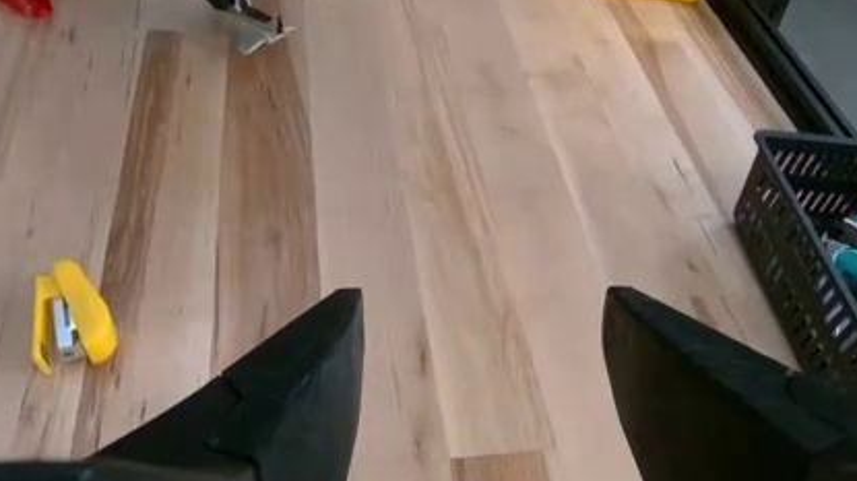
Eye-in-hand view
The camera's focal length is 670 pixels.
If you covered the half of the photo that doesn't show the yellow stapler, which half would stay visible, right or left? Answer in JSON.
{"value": "left"}
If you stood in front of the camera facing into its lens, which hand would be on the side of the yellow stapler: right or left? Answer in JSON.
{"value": "right"}
